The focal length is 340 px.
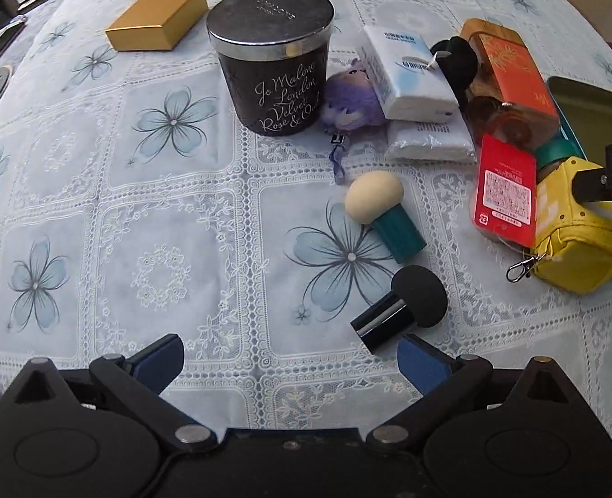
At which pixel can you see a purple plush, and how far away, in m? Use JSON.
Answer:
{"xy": [349, 103], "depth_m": 0.221}

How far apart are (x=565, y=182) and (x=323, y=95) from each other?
186mm

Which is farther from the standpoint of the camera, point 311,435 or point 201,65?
point 201,65

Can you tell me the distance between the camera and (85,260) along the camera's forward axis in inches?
8.57

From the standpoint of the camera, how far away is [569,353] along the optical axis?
191 millimetres

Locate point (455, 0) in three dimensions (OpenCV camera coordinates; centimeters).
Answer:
(20.7, -34.0, 33.4)

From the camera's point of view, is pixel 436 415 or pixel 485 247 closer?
pixel 436 415

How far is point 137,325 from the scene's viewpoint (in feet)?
0.666

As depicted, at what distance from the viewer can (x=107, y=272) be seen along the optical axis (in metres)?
0.215

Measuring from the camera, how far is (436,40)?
296 mm

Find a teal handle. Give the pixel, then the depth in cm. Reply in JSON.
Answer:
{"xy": [383, 220], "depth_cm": 20.0}

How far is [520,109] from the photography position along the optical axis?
19.0cm

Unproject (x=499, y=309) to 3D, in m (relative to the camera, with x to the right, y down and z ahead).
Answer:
(0.135, 0.041, 0.205)

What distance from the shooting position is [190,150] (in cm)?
24.7

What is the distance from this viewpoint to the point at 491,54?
206 mm

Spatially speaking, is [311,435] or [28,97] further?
[28,97]

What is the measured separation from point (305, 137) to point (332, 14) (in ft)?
0.326

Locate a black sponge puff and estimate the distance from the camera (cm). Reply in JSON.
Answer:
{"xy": [403, 311], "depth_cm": 18.0}

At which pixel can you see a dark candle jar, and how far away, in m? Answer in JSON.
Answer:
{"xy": [272, 62], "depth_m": 0.175}

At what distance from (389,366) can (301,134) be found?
178mm

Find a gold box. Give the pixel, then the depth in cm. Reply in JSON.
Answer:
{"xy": [159, 19], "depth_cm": 26.3}

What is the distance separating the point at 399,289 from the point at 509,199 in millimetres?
110

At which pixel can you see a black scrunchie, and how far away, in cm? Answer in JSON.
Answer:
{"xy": [457, 62], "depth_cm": 18.9}
